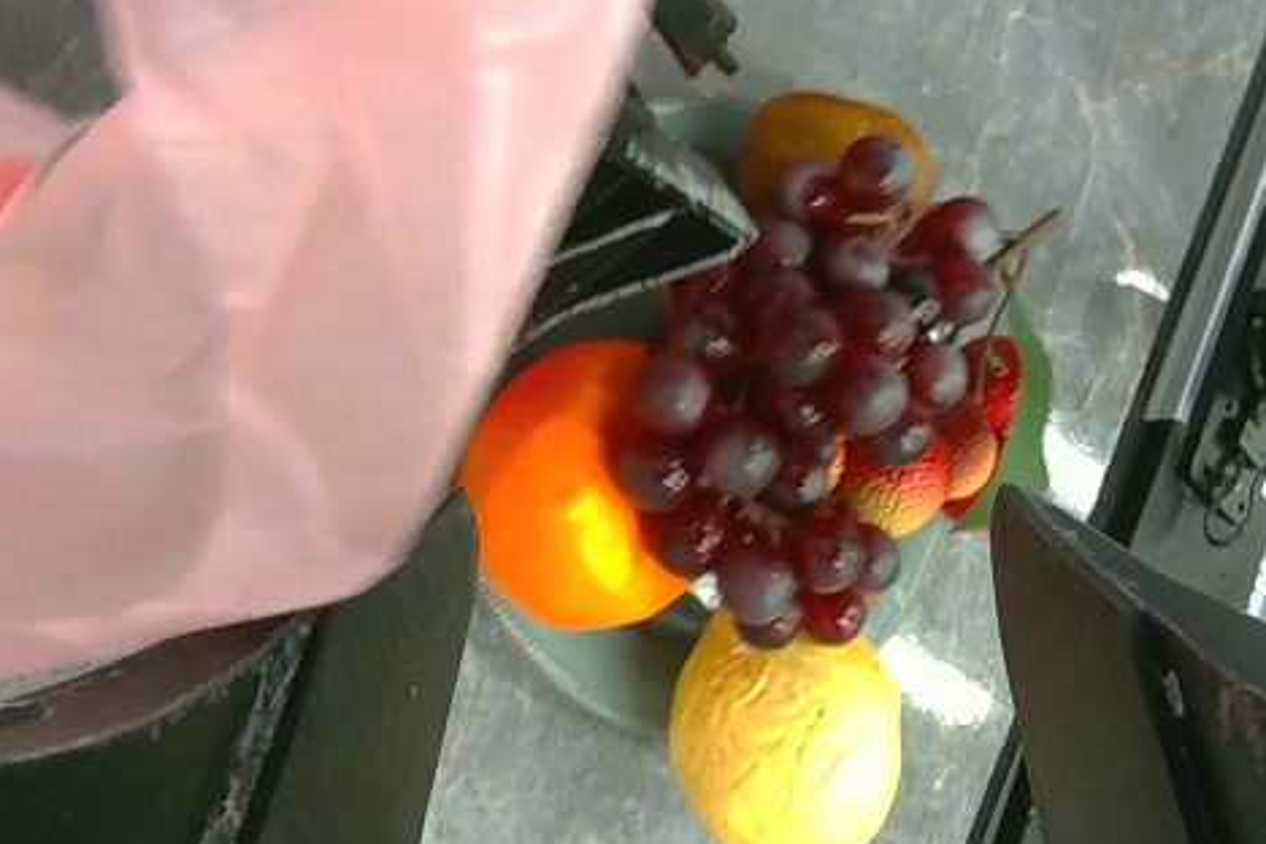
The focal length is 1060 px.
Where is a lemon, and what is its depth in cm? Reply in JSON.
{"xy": [785, 737], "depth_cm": 30.1}
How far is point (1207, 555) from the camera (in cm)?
57.0
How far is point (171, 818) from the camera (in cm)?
7.0
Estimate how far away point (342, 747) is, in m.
0.099
